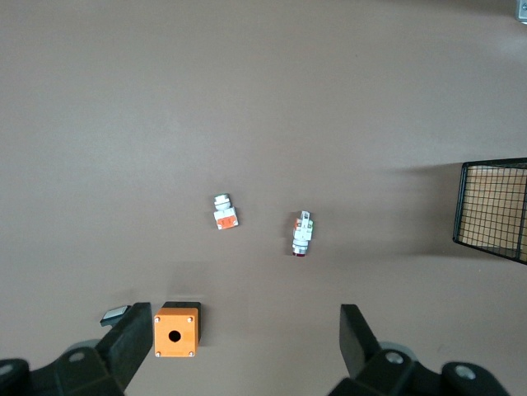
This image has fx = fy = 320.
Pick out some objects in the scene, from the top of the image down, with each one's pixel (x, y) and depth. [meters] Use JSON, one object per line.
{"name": "black wire basket", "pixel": [491, 215], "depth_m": 0.550}
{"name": "orange box", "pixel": [177, 327], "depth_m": 0.564}

